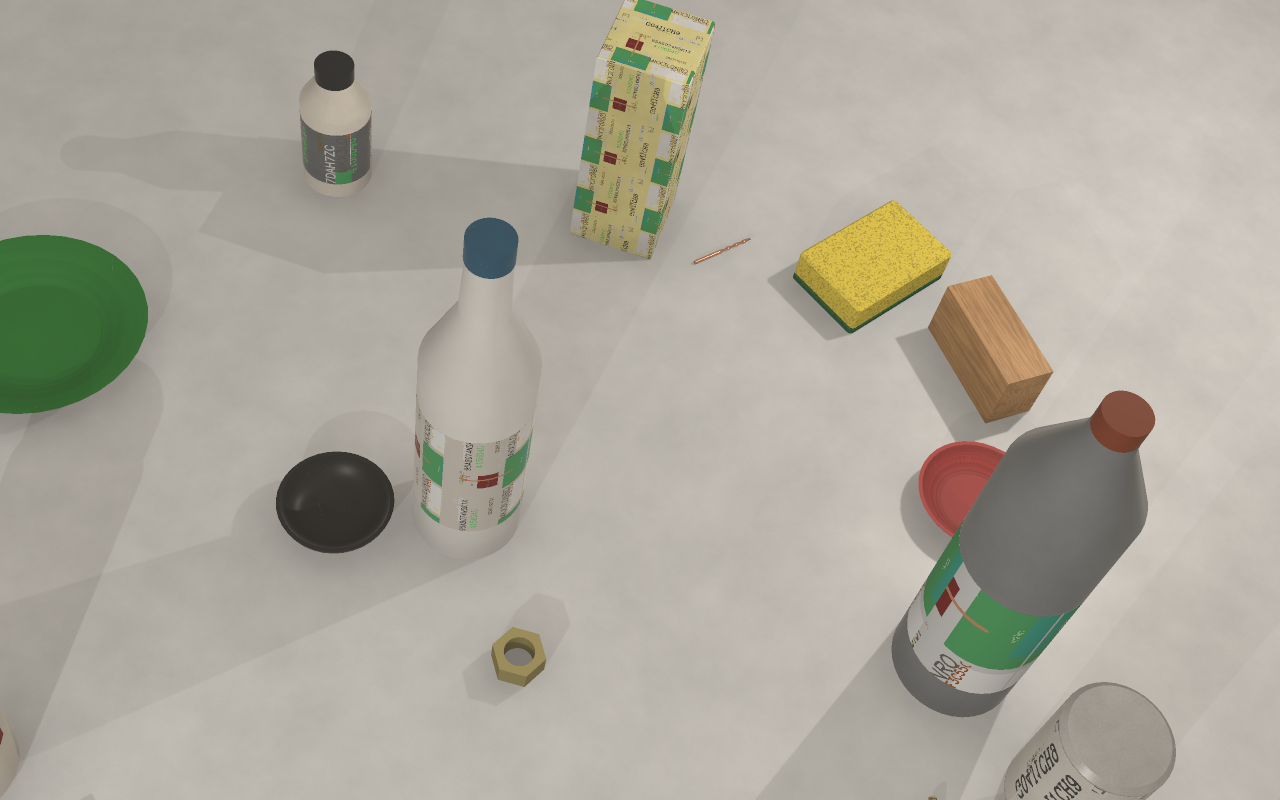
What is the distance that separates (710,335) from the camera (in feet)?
3.975

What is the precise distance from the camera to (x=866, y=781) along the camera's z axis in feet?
3.342

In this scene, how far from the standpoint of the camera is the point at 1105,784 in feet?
3.028

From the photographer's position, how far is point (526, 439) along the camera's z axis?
3.216 ft

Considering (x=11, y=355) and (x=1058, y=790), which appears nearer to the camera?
(x=1058, y=790)

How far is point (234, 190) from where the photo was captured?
122.8 cm

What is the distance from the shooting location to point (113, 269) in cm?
114.6

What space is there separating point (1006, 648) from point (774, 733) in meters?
0.168

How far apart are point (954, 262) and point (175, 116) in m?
0.658

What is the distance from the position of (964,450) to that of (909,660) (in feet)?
0.642

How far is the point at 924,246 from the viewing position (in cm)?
125.3

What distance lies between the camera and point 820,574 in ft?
3.619

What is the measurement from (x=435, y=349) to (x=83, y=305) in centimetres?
37.2

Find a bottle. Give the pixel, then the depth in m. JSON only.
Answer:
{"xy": [475, 405], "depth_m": 0.916}

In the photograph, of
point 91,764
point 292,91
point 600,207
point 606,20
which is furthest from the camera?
point 606,20

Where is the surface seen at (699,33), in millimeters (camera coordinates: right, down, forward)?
(43, -268, 1121)

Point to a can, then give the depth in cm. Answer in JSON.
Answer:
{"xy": [1095, 749], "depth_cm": 93.3}

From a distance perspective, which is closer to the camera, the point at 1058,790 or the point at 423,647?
the point at 1058,790

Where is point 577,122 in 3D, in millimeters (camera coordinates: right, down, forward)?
(-54, -239, 1322)
